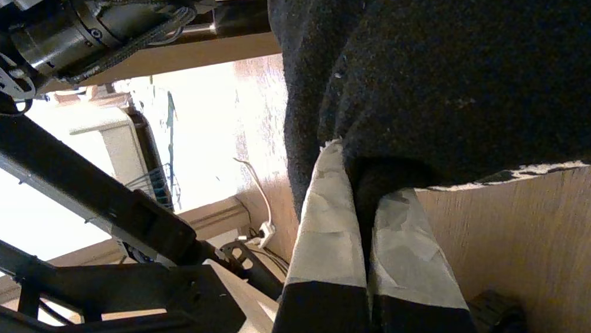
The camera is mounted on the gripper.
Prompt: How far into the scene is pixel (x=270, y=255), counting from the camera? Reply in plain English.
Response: Roughly 167.5 centimetres from the viewpoint.

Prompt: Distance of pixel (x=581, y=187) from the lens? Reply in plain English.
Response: About 49.9 centimetres.

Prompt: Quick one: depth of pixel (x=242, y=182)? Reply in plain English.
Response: It's about 180.3 centimetres away.

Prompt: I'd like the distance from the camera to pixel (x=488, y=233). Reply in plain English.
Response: Around 65.4 centimetres.

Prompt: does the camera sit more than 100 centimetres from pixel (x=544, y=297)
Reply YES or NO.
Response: NO

